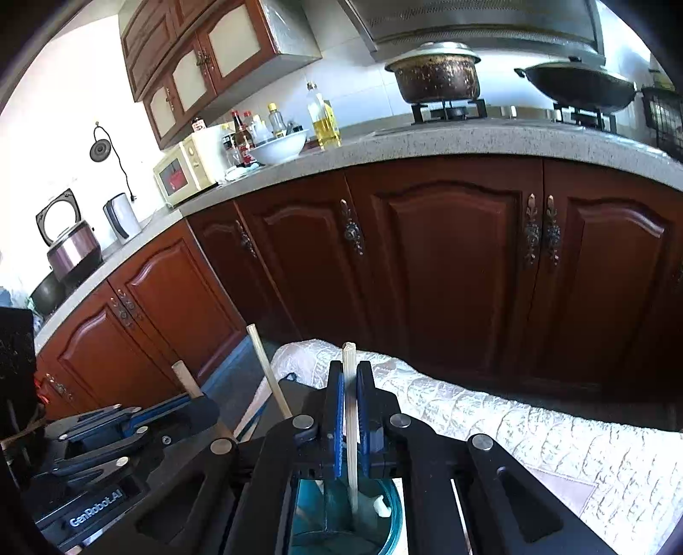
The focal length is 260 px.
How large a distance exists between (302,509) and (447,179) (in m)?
0.52

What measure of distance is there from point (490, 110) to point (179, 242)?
50.24 inches

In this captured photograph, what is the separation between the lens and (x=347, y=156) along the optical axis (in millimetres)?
458

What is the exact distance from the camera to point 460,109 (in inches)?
19.45

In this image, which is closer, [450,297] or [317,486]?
[317,486]

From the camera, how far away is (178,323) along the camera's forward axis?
956 millimetres

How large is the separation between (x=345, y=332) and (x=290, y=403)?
566 mm

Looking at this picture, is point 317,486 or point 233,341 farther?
point 233,341

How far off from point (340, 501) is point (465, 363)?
0.64m

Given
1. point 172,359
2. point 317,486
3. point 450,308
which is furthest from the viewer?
point 172,359

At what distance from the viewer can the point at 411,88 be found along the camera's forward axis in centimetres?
45.3

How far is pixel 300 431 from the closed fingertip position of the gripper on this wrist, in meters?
0.06

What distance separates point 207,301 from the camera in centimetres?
106.8

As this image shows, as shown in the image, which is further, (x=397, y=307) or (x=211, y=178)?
(x=211, y=178)

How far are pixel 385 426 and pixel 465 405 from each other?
0.20 m

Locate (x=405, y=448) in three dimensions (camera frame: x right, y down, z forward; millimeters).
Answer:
(18, 43, 69)

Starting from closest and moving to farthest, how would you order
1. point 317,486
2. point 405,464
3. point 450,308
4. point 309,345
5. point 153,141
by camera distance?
point 405,464 < point 317,486 < point 309,345 < point 450,308 < point 153,141

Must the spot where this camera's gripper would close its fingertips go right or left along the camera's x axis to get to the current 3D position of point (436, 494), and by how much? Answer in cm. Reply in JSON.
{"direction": "right", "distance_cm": 2.1}

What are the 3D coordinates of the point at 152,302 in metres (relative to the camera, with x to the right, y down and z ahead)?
(-0.756, -0.006, 0.840)

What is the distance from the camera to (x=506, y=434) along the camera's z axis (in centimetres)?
20.0

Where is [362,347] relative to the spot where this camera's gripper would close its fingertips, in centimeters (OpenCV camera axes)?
(6.1, 11.7, 77.5)

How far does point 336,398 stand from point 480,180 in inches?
18.02

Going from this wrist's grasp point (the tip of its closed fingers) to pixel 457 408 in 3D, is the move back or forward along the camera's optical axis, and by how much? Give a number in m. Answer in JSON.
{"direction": "forward", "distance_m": 0.109}

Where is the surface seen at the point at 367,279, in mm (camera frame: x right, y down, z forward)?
(61, -61, 681)

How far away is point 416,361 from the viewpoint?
0.81m

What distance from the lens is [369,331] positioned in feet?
2.70

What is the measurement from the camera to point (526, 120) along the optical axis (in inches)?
12.89
